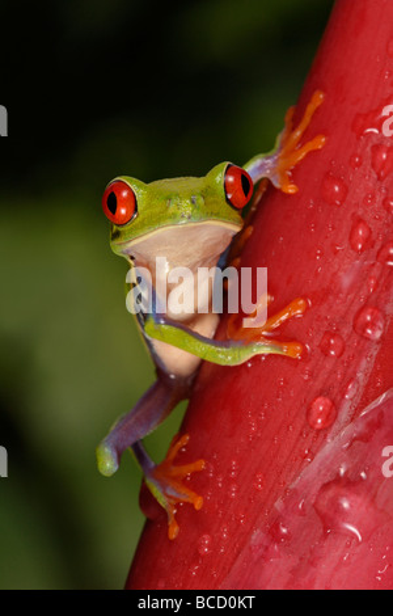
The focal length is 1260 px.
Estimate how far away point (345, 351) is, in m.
0.13
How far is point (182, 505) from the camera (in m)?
0.14
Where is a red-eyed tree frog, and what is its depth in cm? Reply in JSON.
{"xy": [187, 336], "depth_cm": 17.4}
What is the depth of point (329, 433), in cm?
13.3
